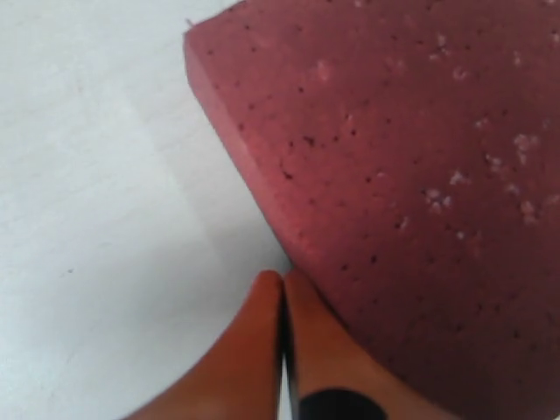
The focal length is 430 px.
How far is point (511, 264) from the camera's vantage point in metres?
0.100

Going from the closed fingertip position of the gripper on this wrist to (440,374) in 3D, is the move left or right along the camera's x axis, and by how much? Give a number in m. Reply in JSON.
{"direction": "right", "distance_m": 0.034}

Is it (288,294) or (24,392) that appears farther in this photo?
(24,392)

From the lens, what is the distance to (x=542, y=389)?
10.0 cm

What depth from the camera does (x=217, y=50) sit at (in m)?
0.100

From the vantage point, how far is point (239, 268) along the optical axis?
0.134m

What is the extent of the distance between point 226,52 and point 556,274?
92 millimetres

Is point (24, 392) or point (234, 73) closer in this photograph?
point (234, 73)

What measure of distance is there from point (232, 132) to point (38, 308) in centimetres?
7.6

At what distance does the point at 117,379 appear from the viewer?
12.7cm

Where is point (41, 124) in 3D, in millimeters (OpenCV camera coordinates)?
(-66, -18, 122)

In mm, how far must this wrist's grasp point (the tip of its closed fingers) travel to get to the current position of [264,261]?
20

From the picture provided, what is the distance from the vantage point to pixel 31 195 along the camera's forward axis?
0.122 meters

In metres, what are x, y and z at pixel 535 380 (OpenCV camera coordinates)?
(0.059, 0.043, 0.099)

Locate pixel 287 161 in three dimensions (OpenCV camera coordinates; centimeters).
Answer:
(0.2, -0.7, 9.8)

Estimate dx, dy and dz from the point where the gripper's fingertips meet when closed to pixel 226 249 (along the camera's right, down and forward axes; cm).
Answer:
(-1.8, -1.3, 1.4)

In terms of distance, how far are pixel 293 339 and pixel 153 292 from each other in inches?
2.39

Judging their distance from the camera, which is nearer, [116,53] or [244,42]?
[244,42]

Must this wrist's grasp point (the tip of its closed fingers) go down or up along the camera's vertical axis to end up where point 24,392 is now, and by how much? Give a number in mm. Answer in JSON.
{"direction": "down", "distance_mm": 25}

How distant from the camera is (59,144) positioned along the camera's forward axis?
0.404 feet

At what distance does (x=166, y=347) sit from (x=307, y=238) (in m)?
0.063

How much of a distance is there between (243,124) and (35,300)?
0.262ft

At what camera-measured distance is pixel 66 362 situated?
124mm

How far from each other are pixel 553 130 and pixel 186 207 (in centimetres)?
9.9

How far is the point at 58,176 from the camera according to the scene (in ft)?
0.404
